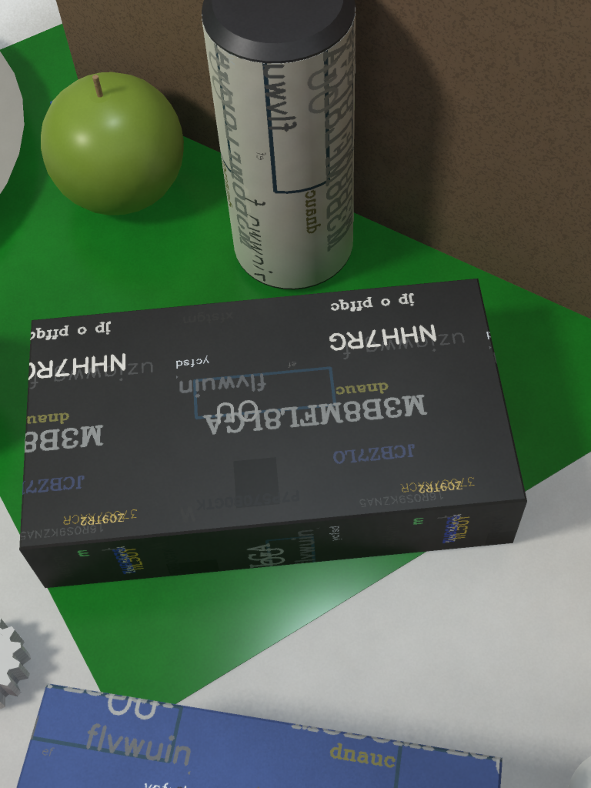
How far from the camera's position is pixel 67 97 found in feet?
1.485

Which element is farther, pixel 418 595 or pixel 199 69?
pixel 199 69

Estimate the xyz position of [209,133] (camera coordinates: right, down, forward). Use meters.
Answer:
(-0.041, -0.123, 0.500)

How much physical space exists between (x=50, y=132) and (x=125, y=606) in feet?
0.669

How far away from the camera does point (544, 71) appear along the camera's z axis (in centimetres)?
36.2

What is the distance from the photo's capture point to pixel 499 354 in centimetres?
44.2

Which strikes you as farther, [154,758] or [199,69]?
[199,69]

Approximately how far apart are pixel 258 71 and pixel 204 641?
0.201m

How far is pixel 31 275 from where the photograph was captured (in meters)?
0.473

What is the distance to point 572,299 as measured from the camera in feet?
1.465

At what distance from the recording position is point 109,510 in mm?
370

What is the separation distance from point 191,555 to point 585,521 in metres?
0.149

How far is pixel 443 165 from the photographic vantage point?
42.7cm

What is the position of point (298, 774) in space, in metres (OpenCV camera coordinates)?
(0.001, 0.107, 0.298)

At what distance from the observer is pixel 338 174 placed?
16.13 inches

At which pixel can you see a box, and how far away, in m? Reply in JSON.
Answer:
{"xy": [265, 435], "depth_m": 0.383}

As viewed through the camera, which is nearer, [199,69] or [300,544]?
[300,544]

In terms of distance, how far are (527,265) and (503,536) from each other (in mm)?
122
